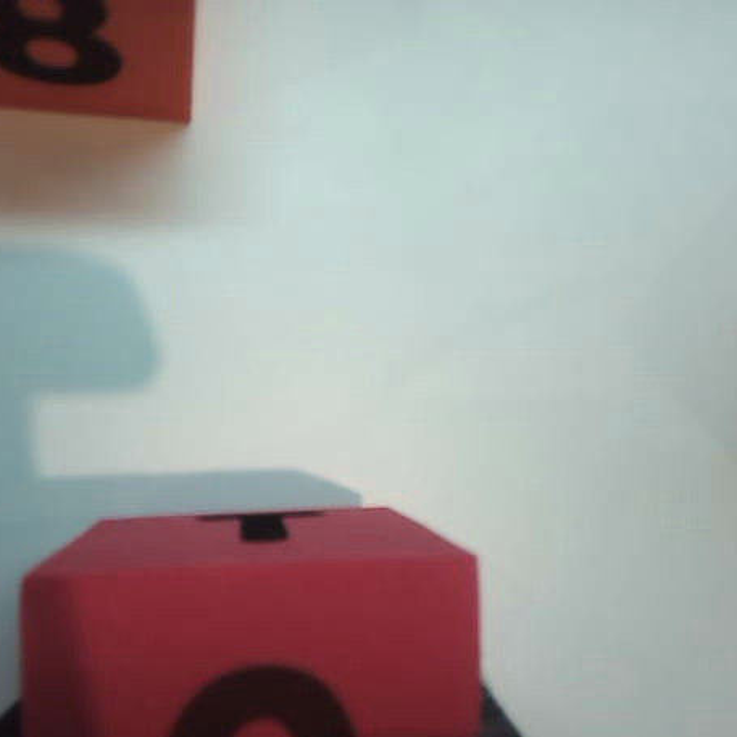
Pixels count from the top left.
1. how far r the fingers from the red block at column 265, row 644
Roughly is fine.
My estimate: 2 centimetres.
